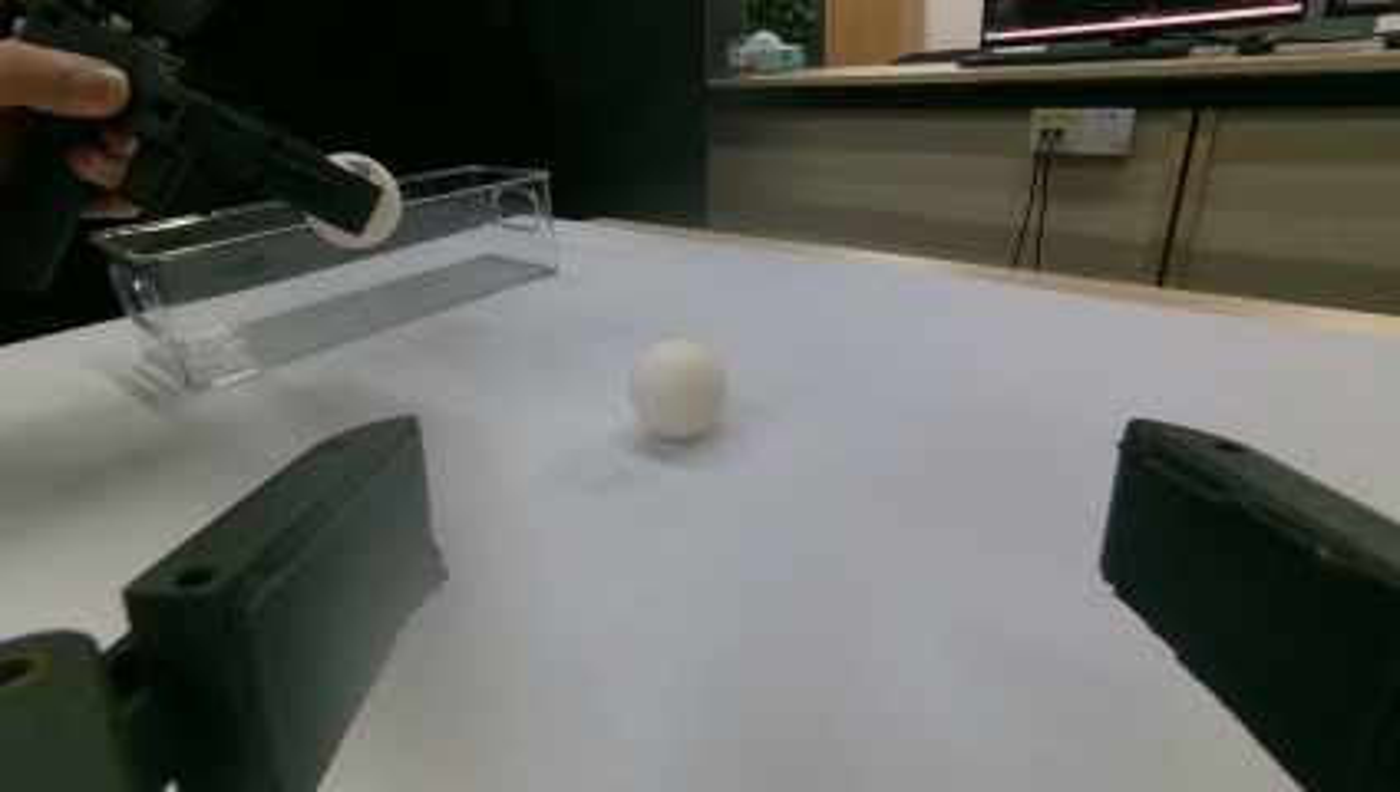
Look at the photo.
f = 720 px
Side to side, the width of the white ball near (678, 371) is about 3.6 centimetres.
The camera depth at the white ball near (678, 371) is 27.6 centimetres.
